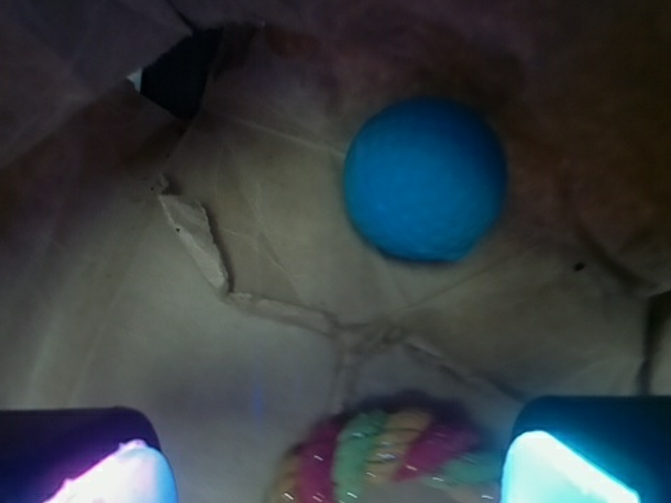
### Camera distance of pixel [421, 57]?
118 mm

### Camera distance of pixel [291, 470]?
104 mm

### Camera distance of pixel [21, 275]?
108 mm

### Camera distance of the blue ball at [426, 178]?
105 mm

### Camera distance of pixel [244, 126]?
130 mm

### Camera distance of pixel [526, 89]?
107 mm

